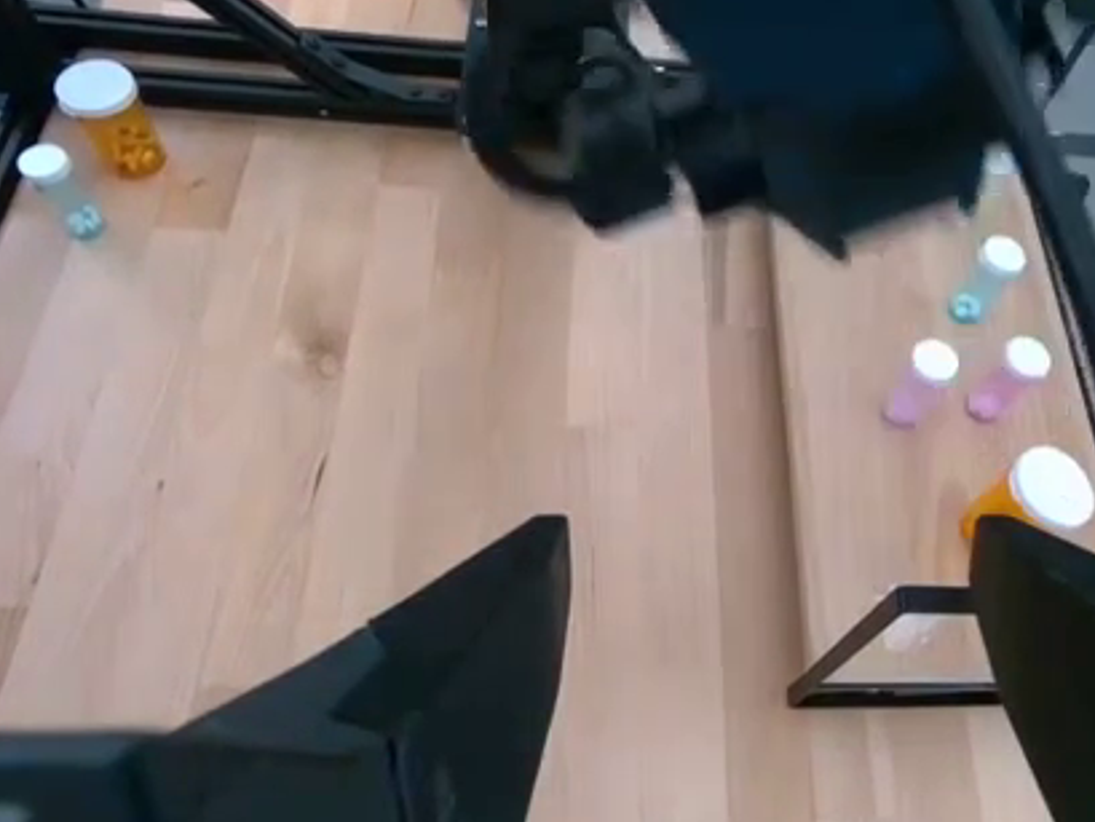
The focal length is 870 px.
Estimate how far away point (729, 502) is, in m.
0.540
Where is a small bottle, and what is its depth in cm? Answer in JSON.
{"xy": [46, 167], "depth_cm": 52.3}
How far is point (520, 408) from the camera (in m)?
0.553
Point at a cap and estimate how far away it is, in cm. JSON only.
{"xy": [95, 84], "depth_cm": 55.1}
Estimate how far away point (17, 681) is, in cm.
44.1
